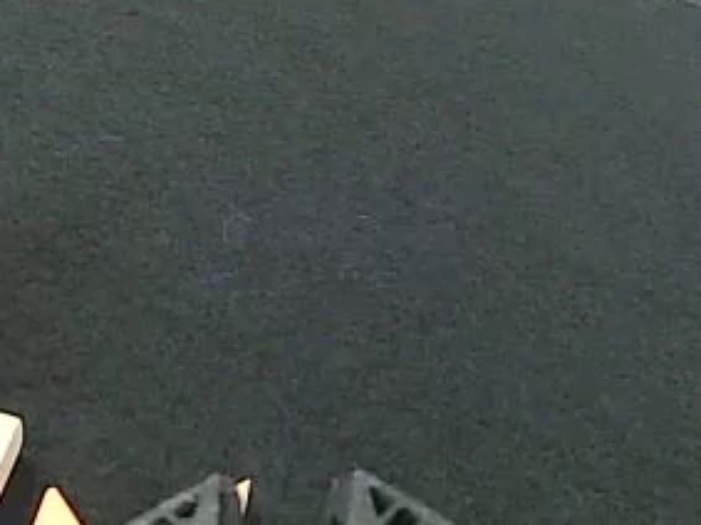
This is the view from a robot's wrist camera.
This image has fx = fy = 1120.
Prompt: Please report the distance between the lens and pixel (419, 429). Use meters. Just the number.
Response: 0.245

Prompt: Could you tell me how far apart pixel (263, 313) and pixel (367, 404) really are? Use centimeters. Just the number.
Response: 3.4

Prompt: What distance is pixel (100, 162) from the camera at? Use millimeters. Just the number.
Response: 285

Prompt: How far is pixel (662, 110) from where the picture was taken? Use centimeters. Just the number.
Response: 33.8

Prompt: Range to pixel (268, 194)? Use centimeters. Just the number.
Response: 28.7

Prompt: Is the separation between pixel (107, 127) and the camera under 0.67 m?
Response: Yes.

